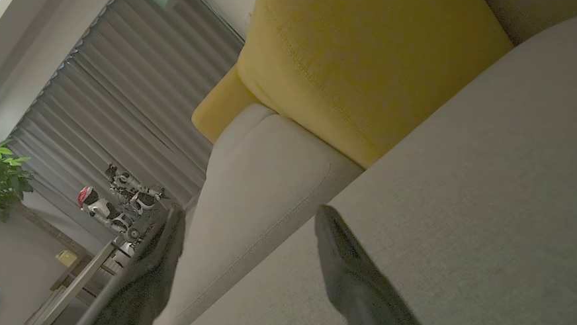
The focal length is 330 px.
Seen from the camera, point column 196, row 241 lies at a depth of 88 centimetres.
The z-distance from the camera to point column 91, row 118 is 353 centimetres.
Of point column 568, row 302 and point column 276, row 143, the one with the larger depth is point column 276, row 143.
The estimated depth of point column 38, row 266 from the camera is 280 centimetres.
